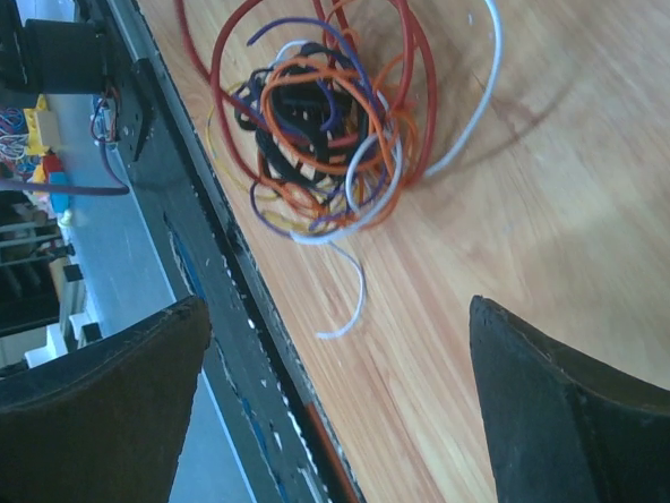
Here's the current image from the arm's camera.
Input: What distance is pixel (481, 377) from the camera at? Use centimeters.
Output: 13 cm
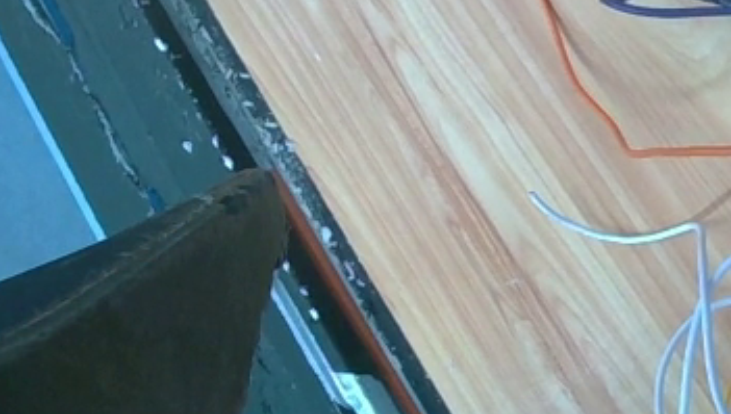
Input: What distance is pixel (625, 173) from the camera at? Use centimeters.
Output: 24 cm
